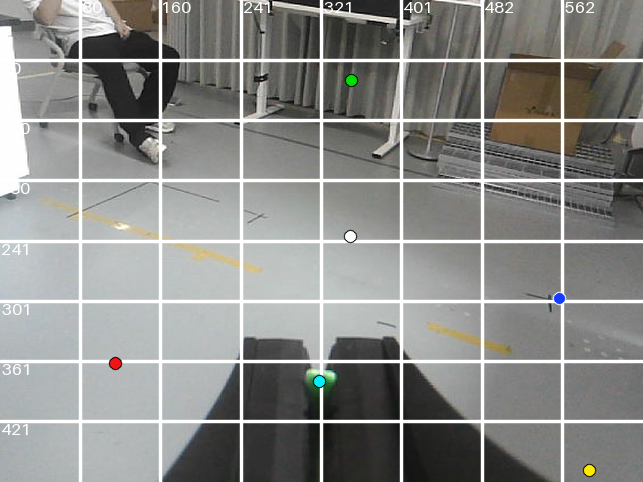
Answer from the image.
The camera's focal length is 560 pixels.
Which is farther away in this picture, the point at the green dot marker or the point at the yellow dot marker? point at the green dot marker
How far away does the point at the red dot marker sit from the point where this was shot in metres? 1.62
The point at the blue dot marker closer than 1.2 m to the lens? No
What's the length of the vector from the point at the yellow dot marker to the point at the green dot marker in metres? 3.24
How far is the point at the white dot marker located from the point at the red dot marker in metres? 1.20
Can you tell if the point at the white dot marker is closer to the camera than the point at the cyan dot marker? No
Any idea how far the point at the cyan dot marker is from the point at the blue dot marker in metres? 2.32
